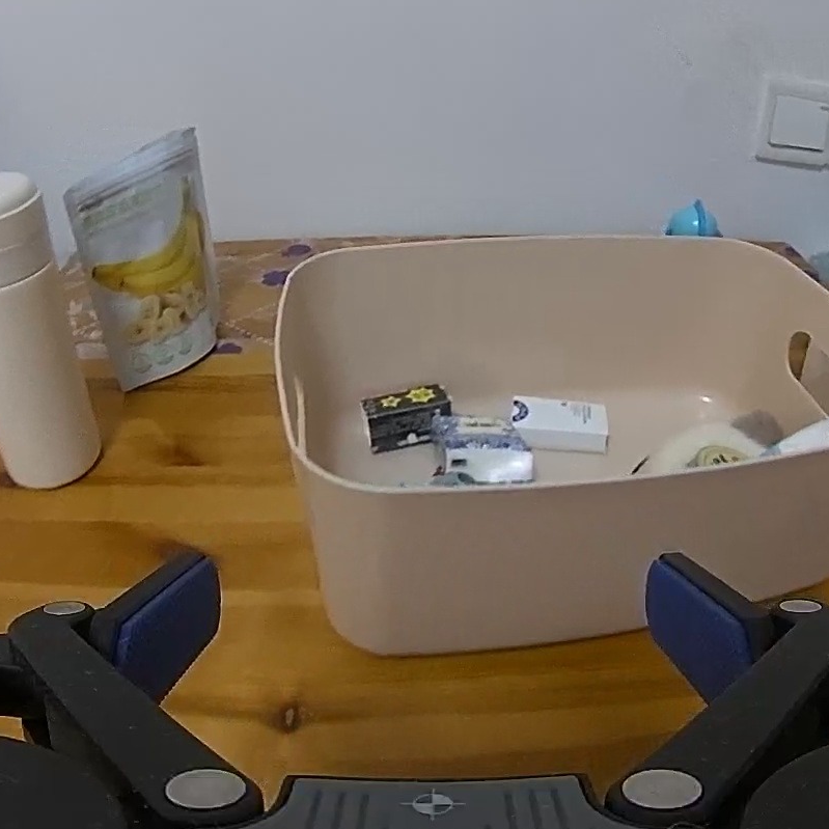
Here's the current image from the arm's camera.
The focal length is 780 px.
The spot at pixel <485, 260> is 10.6 centimetres above the tabletop.
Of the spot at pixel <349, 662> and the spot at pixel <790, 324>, the spot at pixel <790, 324> is higher.
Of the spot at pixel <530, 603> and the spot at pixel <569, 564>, the spot at pixel <569, 564> is higher.
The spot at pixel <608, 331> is 5.6 centimetres above the tabletop.
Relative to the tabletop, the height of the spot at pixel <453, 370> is 3.6 centimetres.
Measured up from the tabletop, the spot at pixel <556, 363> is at 3.6 centimetres.
